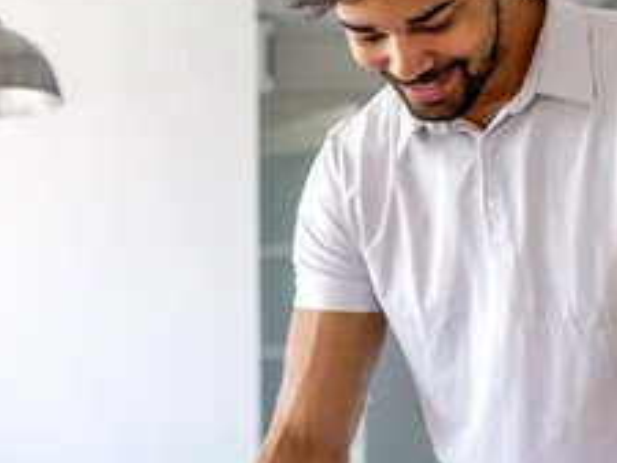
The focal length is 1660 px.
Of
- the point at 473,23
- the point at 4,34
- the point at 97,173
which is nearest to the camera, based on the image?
the point at 473,23

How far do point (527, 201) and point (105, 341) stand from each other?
3512mm

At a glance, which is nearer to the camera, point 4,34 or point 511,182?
point 511,182

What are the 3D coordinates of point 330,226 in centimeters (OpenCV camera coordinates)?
(2, -1, 187)

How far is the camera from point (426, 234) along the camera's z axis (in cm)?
180

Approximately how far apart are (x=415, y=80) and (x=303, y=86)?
4.50 m

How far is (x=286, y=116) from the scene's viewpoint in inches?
245

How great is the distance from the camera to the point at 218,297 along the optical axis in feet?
16.9

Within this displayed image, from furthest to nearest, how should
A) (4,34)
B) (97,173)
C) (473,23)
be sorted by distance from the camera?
(97,173), (4,34), (473,23)

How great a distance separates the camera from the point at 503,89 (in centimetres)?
177

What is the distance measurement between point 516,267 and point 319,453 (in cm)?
31

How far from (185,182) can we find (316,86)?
3.70 ft

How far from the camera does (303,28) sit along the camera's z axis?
19.4 feet

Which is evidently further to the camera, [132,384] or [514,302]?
[132,384]

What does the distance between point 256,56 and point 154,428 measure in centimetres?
120

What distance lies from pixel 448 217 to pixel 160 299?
3422 mm

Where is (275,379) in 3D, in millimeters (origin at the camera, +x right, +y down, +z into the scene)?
(-113, 513, 5747)

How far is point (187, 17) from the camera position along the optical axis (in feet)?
17.0

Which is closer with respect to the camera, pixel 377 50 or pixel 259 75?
pixel 377 50

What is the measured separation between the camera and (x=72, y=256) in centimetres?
510

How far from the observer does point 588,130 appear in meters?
1.71

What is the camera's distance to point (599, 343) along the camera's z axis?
5.58ft

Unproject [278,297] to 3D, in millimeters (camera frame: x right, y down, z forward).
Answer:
(-107, 232, 5871)
